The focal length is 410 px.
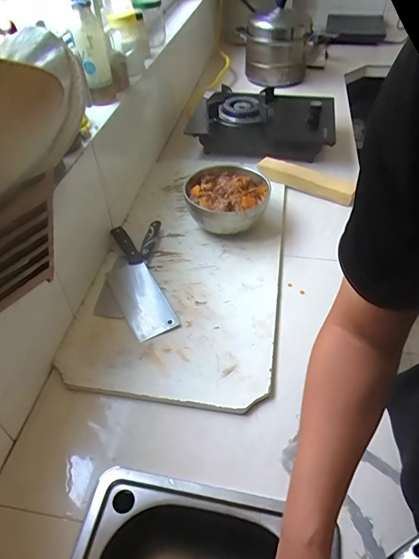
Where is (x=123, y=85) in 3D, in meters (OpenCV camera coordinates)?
(-0.205, -0.463, 0.981)

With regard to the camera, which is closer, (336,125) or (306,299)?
(306,299)

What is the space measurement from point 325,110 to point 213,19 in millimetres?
979

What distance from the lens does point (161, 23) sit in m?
1.27

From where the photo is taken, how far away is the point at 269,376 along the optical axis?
27.28 inches

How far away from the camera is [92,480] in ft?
1.93

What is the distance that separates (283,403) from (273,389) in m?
0.03

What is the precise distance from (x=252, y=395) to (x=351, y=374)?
0.895ft

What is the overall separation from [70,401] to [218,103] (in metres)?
0.98

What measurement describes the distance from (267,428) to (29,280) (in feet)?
1.52

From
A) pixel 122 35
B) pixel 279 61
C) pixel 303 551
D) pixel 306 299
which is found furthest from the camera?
pixel 279 61

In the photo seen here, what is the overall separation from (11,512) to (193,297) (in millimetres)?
469

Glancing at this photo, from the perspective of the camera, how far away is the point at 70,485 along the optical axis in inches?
23.15

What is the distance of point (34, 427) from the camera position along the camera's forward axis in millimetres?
643

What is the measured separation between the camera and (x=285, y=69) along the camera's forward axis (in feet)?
5.52

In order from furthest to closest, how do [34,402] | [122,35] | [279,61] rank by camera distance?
[279,61]
[122,35]
[34,402]

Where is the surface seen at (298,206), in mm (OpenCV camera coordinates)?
(232, -190, 1067)

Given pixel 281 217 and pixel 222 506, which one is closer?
pixel 222 506

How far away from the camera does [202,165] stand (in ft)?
4.06

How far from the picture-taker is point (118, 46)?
0.99 meters

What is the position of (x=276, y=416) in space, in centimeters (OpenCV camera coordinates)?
(10.9, 22.2, 64.8)

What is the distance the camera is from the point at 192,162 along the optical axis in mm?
1231

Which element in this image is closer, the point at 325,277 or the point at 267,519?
the point at 267,519
